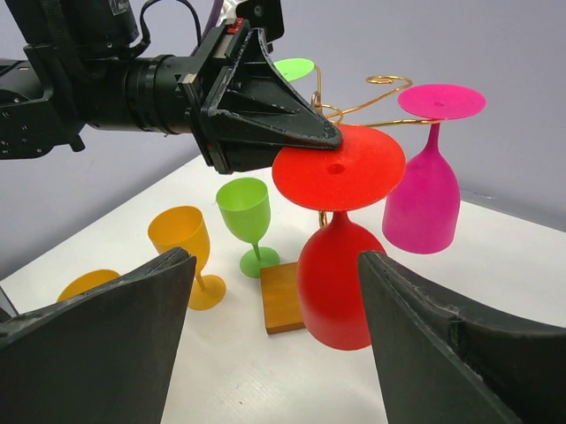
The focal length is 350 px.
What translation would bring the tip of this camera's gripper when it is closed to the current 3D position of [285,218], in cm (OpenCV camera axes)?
(1.2, 0.0, 57.9)

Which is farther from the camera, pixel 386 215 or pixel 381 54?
pixel 381 54

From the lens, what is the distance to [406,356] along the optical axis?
9.3 cm

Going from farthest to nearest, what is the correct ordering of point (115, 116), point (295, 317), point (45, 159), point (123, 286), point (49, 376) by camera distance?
point (45, 159) → point (295, 317) → point (115, 116) → point (123, 286) → point (49, 376)

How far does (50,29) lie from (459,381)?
278mm

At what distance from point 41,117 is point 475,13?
607mm

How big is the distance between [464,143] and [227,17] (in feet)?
1.867

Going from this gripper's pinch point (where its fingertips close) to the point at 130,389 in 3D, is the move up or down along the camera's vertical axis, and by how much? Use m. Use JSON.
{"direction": "down", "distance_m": 0.027}

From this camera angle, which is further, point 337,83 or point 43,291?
point 337,83

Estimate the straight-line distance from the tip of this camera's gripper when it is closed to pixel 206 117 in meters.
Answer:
0.105

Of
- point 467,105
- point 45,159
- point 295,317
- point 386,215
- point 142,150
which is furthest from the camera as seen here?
point 142,150

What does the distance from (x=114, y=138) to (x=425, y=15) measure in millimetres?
704

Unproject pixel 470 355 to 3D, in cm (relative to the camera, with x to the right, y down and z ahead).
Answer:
(3.5, 2.7, 6.3)

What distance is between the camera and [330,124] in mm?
214

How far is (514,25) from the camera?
51.3 cm

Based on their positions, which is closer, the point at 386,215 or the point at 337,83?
the point at 386,215

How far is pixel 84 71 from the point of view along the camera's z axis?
23.6 centimetres

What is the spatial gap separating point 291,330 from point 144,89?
412 millimetres

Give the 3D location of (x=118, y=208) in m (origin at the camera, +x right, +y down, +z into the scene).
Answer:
(-0.398, -0.004, 0.845)

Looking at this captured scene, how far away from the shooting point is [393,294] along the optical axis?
104 mm

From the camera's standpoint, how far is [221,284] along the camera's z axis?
0.617m

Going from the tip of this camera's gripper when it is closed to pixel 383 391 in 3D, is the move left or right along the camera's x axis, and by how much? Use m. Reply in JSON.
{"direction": "right", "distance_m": 0.037}

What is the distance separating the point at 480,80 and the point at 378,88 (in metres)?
0.197

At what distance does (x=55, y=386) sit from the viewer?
0.202ft

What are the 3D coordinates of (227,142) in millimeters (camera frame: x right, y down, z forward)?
(-35, -44, 227)

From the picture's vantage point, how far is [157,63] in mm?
243

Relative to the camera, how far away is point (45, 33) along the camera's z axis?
22.4cm
